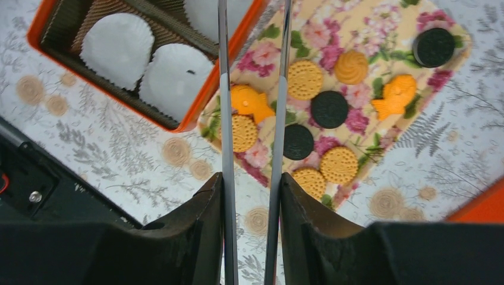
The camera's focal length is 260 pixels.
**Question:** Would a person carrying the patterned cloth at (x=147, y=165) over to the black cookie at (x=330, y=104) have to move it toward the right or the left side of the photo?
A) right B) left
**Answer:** A

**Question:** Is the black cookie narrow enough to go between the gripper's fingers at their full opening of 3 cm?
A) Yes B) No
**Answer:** B

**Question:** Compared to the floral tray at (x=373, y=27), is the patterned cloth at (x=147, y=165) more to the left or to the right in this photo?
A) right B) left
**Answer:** B

